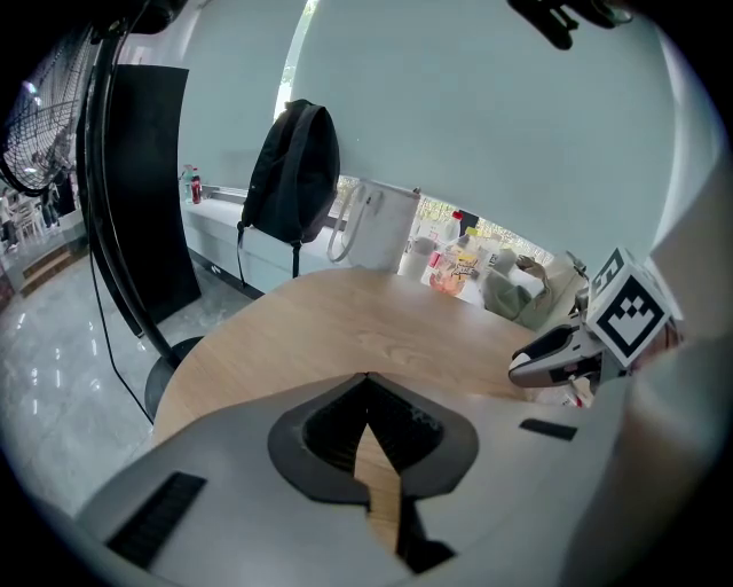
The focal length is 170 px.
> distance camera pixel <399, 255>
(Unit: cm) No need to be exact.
About 40 cm.
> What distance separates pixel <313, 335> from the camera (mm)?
Pixel <313, 335> sits about 198 mm away.
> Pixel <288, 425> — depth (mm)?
Pixel <288, 425> sits about 54 mm away.
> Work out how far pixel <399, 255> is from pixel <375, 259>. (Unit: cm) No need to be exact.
6 cm
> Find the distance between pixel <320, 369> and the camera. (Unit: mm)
Its depth is about 164 mm.
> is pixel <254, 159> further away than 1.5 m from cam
Nope
